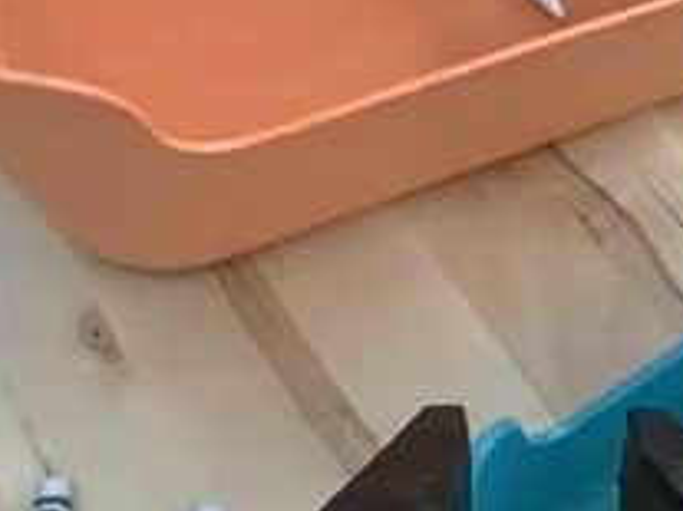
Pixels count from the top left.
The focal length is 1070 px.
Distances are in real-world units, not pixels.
Kindly provide the distance between point 282,70 and point 456,423.
The straight-line distance between point 282,70 and point 456,423 is 25.2cm.

So how much further back is point 179,77 than point 90,215, then?
The extra depth of point 179,77 over point 90,215 is 5.5cm.

please estimate depth for point 282,70
The photo places point 282,70 at a depth of 34.1cm.

